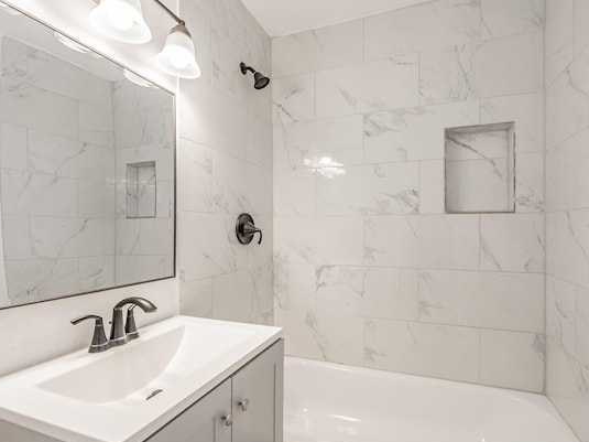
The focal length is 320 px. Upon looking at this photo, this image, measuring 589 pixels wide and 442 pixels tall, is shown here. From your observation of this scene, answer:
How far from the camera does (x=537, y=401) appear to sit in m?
1.63

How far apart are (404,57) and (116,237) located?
1.85 metres

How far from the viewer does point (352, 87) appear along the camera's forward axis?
2060 millimetres

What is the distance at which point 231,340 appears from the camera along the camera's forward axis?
1181mm

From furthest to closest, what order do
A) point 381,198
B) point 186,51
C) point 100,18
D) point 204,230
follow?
point 381,198 > point 204,230 > point 186,51 > point 100,18

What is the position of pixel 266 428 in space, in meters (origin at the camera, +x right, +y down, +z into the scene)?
(-0.09, 0.72, 1.12)

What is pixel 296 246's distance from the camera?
2.21 meters

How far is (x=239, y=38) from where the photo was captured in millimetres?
1892

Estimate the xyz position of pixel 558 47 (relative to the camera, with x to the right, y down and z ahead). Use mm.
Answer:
(1262, -826, 1501)

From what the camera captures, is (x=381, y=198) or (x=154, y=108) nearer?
(x=154, y=108)

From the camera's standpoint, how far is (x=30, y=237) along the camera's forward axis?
0.90m

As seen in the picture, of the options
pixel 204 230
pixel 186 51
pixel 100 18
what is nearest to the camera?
pixel 100 18

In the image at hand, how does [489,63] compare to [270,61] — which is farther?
[270,61]

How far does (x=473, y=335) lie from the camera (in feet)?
5.95

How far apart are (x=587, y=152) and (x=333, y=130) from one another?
129cm

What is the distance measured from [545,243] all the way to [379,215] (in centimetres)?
87

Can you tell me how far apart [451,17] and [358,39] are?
55 centimetres

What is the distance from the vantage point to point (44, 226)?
3.08 ft

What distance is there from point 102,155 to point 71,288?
45 cm

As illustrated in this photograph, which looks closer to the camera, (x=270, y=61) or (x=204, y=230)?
(x=204, y=230)

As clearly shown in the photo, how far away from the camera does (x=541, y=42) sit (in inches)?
65.8

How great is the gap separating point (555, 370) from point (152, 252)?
1981mm

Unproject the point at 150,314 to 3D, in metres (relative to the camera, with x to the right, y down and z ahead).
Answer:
(-0.58, 0.37, 1.29)
